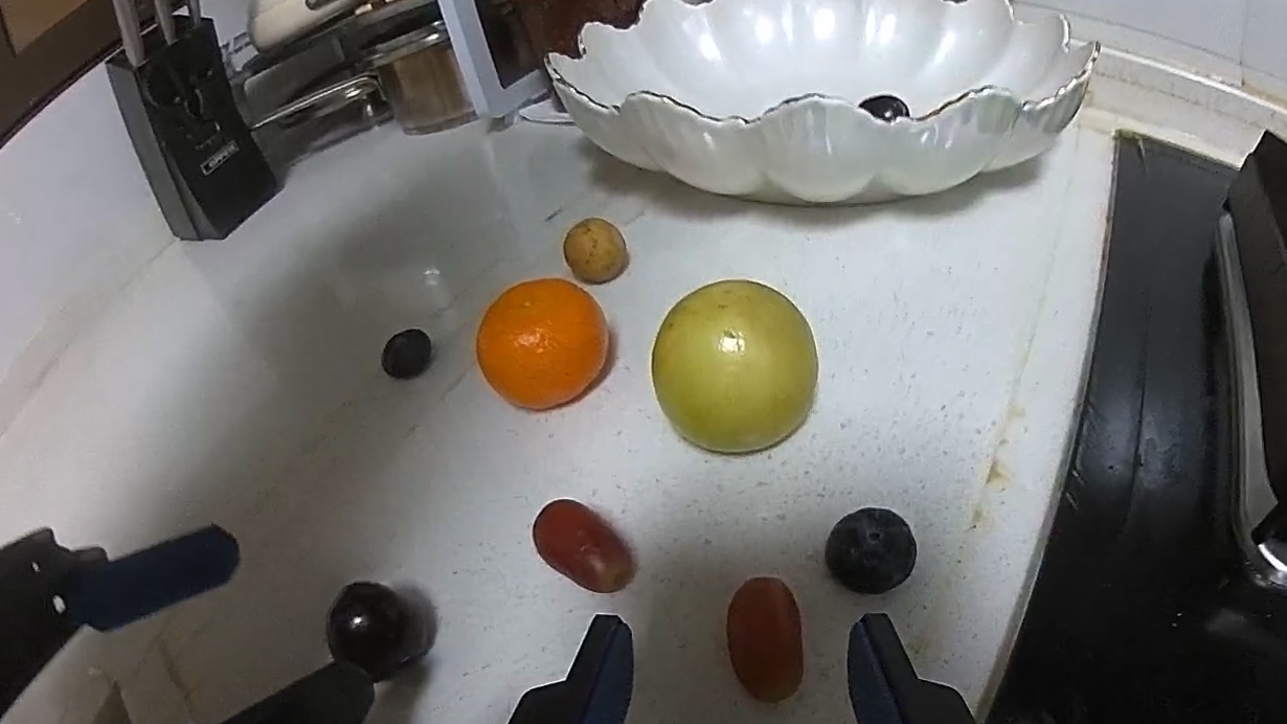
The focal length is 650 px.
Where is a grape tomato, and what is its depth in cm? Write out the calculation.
Position in the image: (764, 637)
Edges: (761, 577), (767, 702)
Size in the image = √((767 - 761)² + (702 - 577)²) = 125 px
Actual size ≈ 2.9 cm
Depth = focal length · actual size / size in the image = 650 · 2.9 / 125 = 15.1 cm
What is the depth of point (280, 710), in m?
0.10
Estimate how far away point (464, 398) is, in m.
0.23
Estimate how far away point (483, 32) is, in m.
0.35
